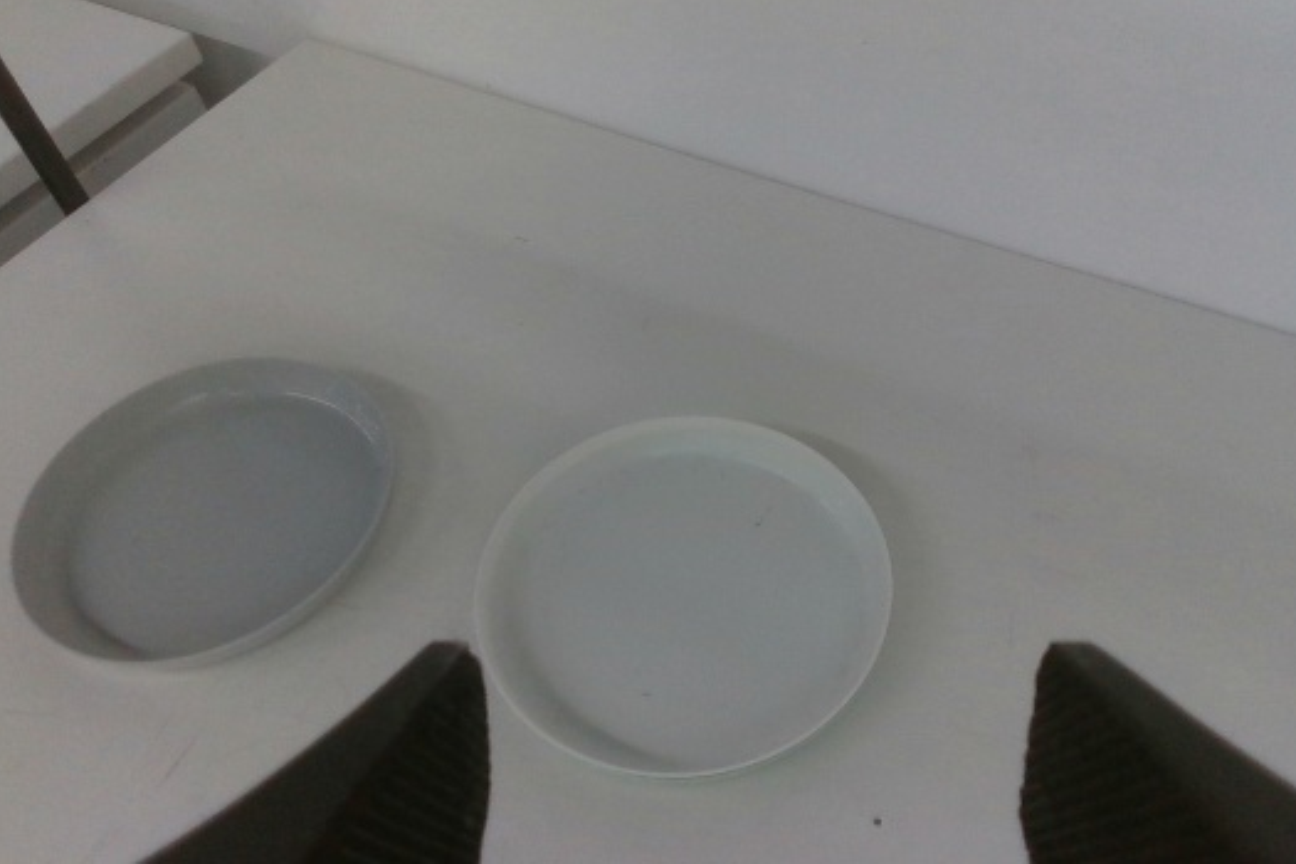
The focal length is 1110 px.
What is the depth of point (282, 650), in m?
0.518
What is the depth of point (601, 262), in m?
0.657
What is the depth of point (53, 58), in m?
0.846
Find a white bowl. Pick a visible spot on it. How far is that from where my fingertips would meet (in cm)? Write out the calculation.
Where the fingertips would meet: pixel (763, 715), depth ≈ 11.9 cm
White bowl: pixel (682, 591), depth ≈ 51.9 cm
Ahead = object depth − fingertip depth = 51.9 − 11.9 = 40.0 cm
Right of the fingertips ≈ -1.5 cm
Down from the fingertips ≈ 4.9 cm
Straight-line distance = √(ahead² + right² + down²) = √(40.0² + (-1.5)² + 4.9²) = 40.3 cm
